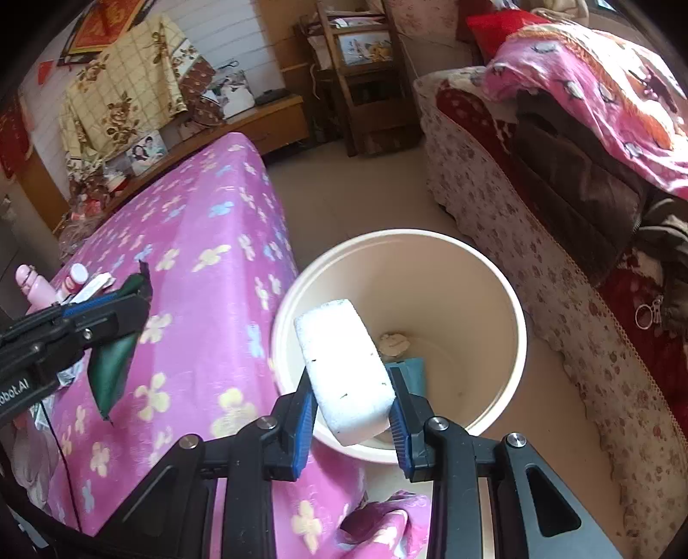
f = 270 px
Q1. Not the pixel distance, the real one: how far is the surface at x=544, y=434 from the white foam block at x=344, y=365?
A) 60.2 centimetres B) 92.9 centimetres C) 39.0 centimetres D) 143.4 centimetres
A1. A

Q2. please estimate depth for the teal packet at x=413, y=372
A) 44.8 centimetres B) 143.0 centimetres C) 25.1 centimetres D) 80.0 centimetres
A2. A

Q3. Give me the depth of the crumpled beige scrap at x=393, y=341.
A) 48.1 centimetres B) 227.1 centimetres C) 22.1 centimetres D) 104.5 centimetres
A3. A

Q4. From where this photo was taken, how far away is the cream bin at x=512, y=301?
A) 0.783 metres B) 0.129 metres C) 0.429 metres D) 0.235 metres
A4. D

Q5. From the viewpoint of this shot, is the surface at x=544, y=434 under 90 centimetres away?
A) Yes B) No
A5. A

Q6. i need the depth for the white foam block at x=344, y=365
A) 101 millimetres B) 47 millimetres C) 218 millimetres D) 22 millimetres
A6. A

